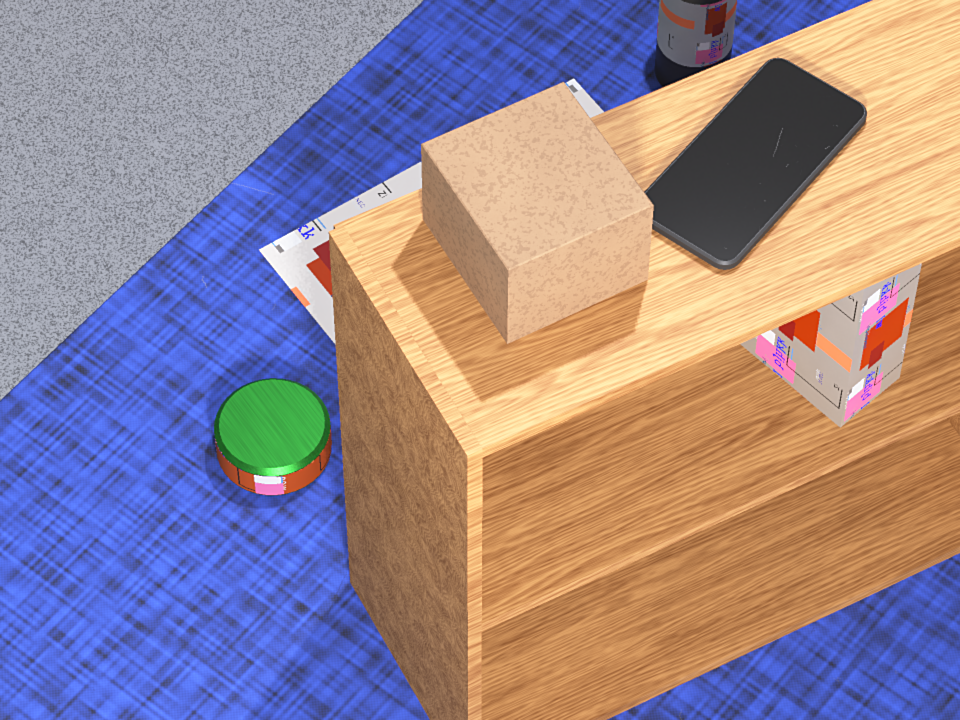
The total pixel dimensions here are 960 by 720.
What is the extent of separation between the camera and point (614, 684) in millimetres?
2290

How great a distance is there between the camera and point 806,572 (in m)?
2.34

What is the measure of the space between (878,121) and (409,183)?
588mm

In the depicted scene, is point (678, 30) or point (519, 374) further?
point (678, 30)

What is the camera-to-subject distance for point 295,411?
7.834 feet

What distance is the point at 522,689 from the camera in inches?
90.08

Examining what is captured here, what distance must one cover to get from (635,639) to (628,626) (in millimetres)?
11

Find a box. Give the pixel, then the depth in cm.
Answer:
(536,211), 191.0 cm

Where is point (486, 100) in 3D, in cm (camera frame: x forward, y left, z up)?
(259.5, -0.5, 20.6)

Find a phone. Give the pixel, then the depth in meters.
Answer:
[752,162], 2.016 meters

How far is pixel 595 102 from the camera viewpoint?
2.59 metres

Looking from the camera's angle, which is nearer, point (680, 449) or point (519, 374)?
point (519, 374)

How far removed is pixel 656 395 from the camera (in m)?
2.18

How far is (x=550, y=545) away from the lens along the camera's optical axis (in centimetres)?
211.3

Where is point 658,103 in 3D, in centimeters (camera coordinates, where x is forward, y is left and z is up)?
(205.3, -11.2, 16.1)

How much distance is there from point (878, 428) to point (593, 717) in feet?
0.97

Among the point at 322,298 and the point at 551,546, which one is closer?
the point at 551,546

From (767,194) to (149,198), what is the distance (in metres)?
1.74

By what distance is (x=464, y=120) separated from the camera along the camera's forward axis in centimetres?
258.4
